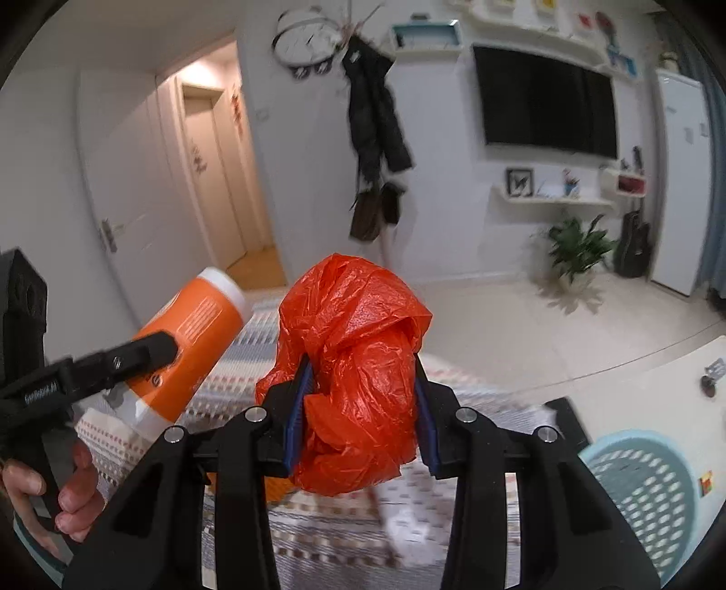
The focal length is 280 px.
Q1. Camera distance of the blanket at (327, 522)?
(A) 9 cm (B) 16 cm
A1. (B) 16 cm

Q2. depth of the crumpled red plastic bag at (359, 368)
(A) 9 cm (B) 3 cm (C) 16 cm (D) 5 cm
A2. (A) 9 cm

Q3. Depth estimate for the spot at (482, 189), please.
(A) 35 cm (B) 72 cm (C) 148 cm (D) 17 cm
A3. (C) 148 cm

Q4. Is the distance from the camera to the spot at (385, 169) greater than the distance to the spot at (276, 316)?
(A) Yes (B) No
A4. (A) Yes

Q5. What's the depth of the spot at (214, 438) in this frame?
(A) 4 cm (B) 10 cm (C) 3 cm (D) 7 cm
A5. (D) 7 cm

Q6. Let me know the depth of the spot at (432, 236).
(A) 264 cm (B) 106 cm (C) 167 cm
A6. (C) 167 cm

